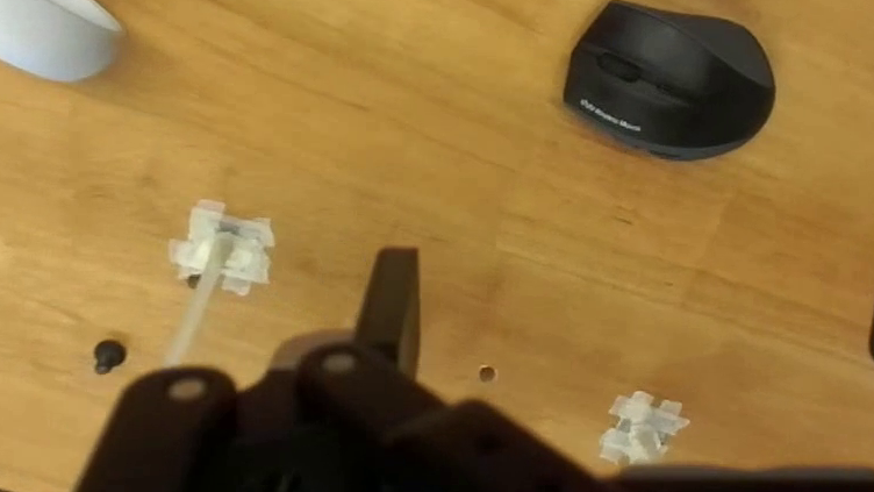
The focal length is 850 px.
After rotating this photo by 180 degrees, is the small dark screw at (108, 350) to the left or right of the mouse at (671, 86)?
right
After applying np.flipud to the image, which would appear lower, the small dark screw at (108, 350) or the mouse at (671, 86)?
the mouse
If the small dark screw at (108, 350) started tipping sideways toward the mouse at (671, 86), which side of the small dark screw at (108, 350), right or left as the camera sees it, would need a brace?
right
